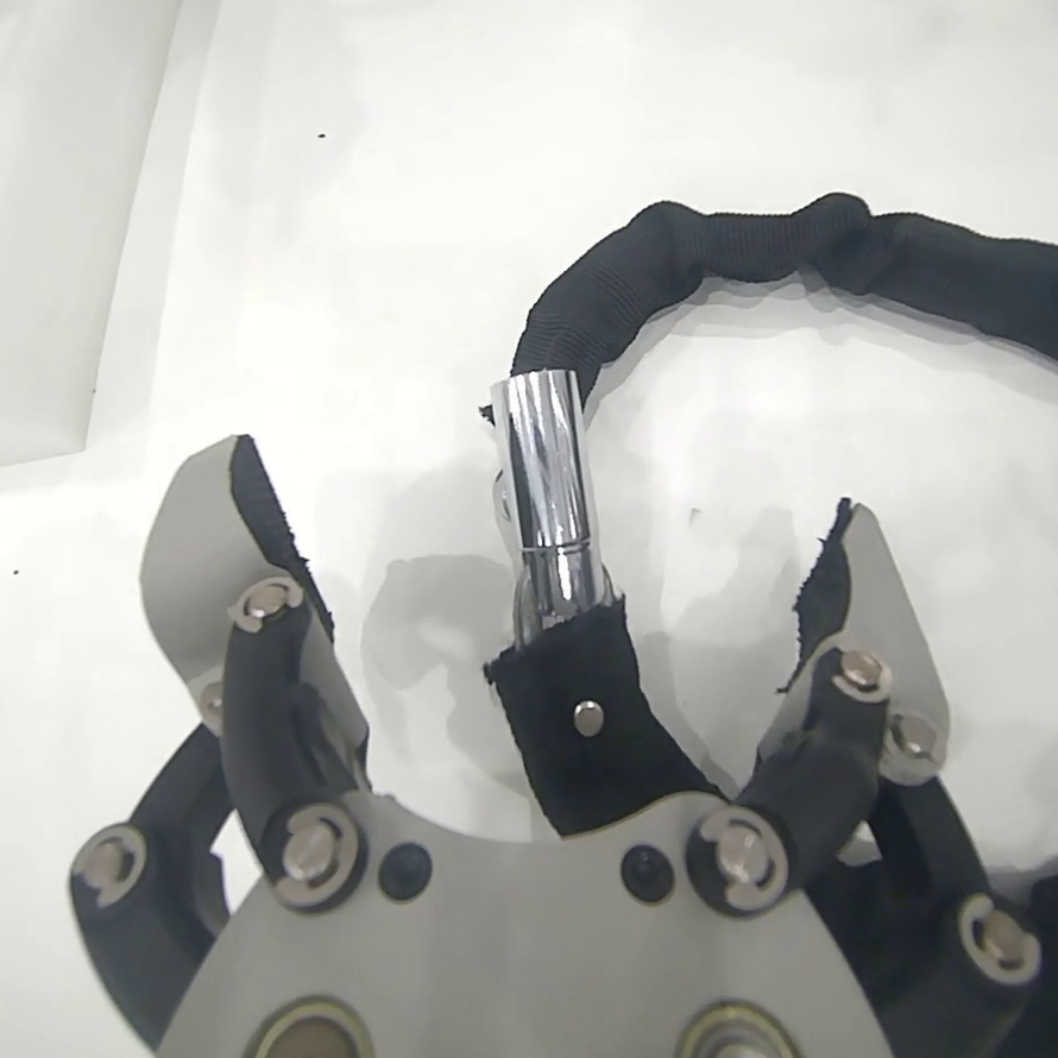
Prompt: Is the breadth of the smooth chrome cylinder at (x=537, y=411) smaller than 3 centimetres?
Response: yes

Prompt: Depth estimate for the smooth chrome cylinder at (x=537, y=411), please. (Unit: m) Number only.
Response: 0.114

